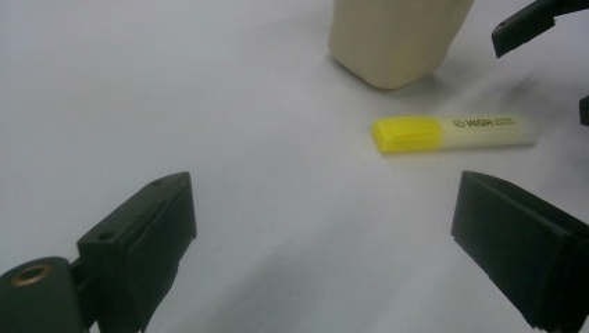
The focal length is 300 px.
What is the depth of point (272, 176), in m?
0.173
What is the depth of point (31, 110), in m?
0.190
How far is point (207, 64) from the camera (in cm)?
24.3
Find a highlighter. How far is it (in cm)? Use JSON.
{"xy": [403, 135], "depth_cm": 18.9}
